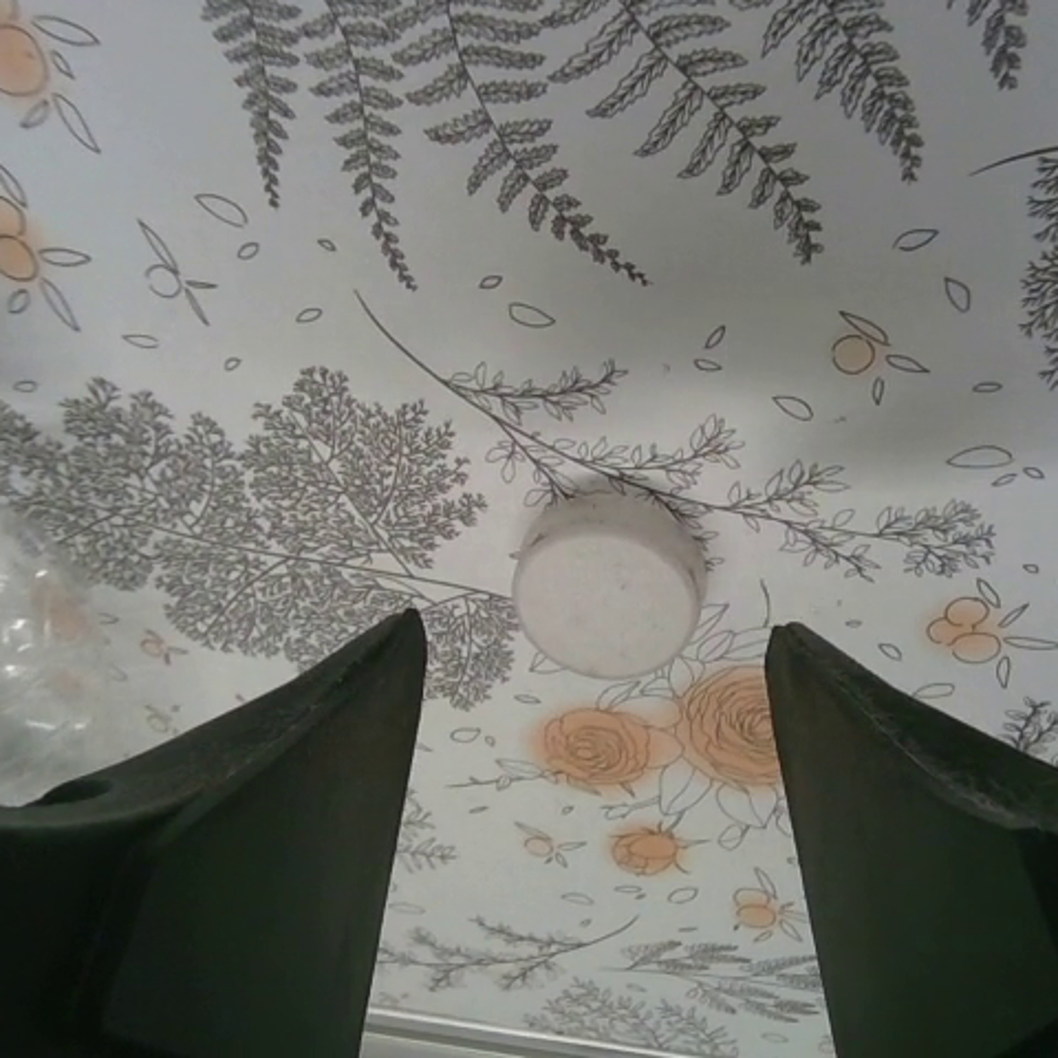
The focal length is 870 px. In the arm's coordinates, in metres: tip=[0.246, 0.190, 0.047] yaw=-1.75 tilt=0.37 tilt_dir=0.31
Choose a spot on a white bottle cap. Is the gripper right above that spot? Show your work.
White bottle cap: pixel (611, 574)
Going straight down, the gripper lands at: (617, 561)
Offset right in the image ≈ -0.002 m
Offset up in the image ≈ -0.002 m
Image right, in the arm's axes = (cos(yaw), sin(yaw)) = (cos(-1.75), sin(-1.75)) = (-0.178, -0.984)
Image up, in the arm's axes = (-sin(yaw), cos(yaw)) = (0.984, -0.178)
Move = offset right × image right + offset up × image up = -0.002 × (-0.178, -0.984) + (-0.002) × (0.984, -0.178) = (-0.002, 0.002) m
Target = tip + move = (0.246, 0.190) + (-0.002, 0.002) = (0.244, 0.192) m
Distance to move = √((-0.002)² + 0.002²) = 0.003 m
Lined up (within 0.02 m)? 0.003 < 0.02, so yes
